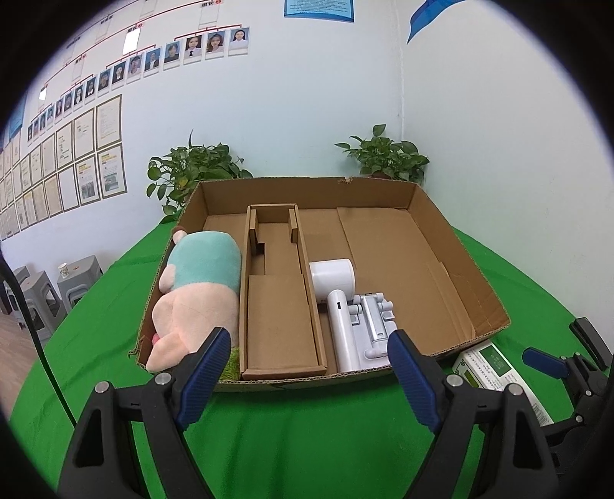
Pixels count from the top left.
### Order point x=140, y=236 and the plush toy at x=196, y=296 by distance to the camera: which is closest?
The plush toy at x=196, y=296

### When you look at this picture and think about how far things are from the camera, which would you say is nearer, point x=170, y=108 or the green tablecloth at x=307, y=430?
The green tablecloth at x=307, y=430

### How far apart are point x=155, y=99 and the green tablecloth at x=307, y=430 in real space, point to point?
144.0 cm

